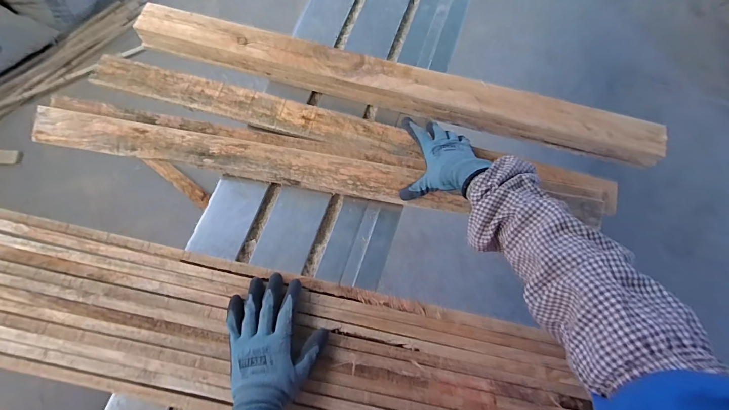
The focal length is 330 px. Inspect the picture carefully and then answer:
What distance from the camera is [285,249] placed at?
0.536m

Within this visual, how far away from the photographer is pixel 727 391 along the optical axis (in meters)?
0.207

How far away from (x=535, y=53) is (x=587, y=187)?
4.338 feet

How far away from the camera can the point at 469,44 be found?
159.7cm

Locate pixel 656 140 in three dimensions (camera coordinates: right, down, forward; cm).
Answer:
(48.1, -10.6, 54.4)

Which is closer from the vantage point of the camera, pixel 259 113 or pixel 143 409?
pixel 143 409

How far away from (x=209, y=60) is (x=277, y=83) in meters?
0.134

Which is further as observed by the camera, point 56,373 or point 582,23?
point 582,23

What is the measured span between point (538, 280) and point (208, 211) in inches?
19.39

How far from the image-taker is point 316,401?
1.374 feet

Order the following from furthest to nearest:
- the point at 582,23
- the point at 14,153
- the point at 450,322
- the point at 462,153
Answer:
the point at 582,23 > the point at 14,153 > the point at 462,153 > the point at 450,322

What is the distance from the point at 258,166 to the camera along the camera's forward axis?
547 millimetres

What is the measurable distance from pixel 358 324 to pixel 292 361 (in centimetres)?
9.5

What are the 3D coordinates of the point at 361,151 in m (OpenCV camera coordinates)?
(-0.005, -0.092, 0.561)

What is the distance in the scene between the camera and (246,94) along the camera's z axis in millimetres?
594

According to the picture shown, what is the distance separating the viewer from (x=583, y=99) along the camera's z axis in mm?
1557

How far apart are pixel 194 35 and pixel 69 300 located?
1.549 ft

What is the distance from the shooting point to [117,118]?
548 mm

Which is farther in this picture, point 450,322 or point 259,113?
point 259,113

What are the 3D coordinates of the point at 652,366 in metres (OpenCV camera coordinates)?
(0.207, 0.116, 0.237)

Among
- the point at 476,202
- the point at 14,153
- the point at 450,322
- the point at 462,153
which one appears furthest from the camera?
the point at 14,153

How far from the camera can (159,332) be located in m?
0.441

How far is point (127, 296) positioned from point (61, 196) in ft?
4.273
